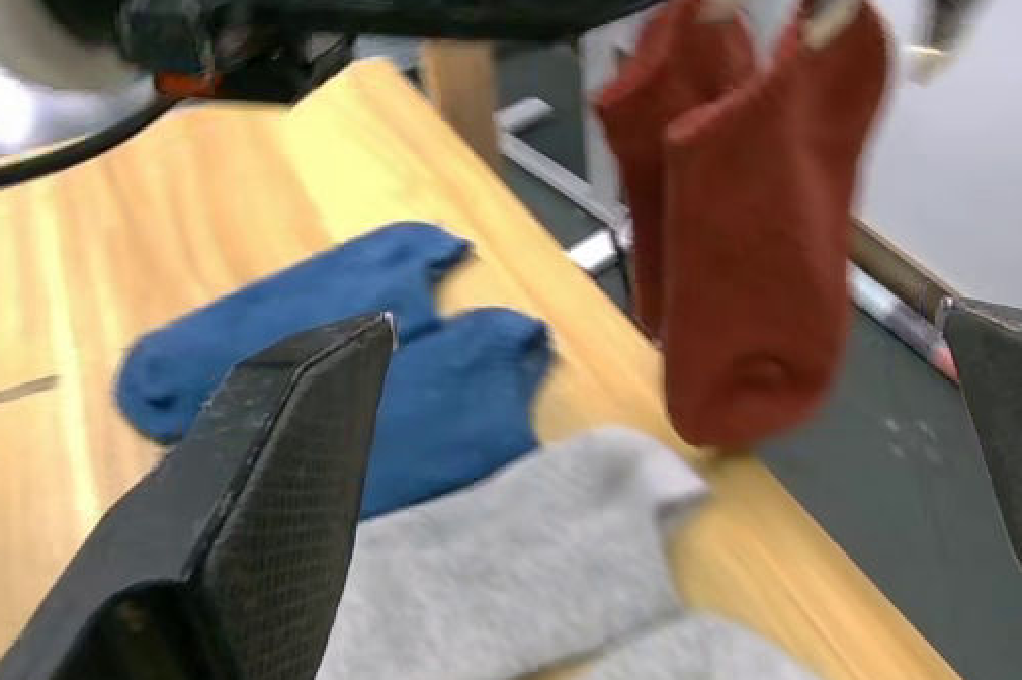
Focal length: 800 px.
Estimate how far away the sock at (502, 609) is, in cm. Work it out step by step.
True size ≈ 7.5 cm
Endpoints: (451, 495), (531, 672)
Size in the image = √((531 - 451)² + (672 - 495)²) = 194 px
Depth = focal length × true size / size in the image = 800 × 7.5 / 194 = 30.9 cm
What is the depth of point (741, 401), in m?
0.320
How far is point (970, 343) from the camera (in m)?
0.100
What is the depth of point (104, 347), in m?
0.390
